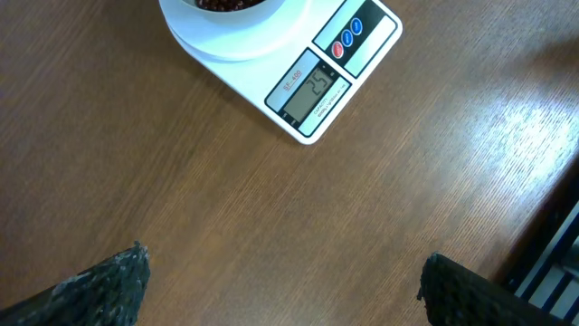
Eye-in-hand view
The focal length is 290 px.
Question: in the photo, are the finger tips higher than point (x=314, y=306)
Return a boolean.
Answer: true

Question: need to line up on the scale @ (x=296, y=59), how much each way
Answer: right 7 mm and up 39 mm

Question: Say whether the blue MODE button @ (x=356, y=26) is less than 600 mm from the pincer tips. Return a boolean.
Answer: true

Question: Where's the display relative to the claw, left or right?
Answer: right

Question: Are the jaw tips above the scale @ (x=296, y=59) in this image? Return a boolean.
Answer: false

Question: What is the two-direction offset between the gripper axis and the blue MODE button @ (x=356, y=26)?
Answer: right 65 mm and up 67 mm

